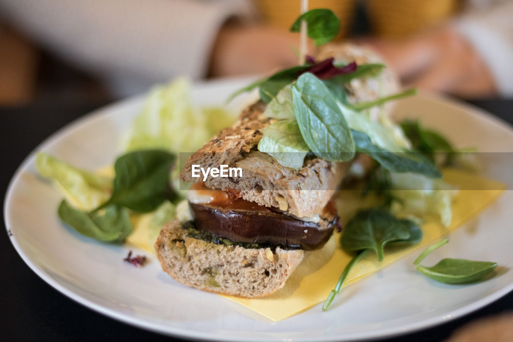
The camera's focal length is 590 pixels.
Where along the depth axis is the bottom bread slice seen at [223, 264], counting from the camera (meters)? approximately 0.28 m
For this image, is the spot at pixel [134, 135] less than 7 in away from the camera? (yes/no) no
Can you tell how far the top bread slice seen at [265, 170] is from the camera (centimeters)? approximately 27 cm
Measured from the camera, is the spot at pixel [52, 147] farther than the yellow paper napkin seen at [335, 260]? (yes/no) yes
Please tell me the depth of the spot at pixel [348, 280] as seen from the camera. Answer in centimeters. approximately 29 cm
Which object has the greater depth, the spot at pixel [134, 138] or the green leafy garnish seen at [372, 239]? the spot at pixel [134, 138]
